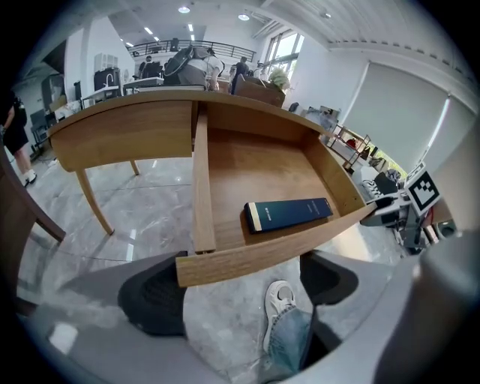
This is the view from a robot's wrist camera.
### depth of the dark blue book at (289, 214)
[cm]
~15.6 cm

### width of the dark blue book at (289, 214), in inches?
~1.6 in

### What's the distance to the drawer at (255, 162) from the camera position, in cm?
~23.1 cm

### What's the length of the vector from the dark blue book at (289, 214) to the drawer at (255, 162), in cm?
~13.0 cm

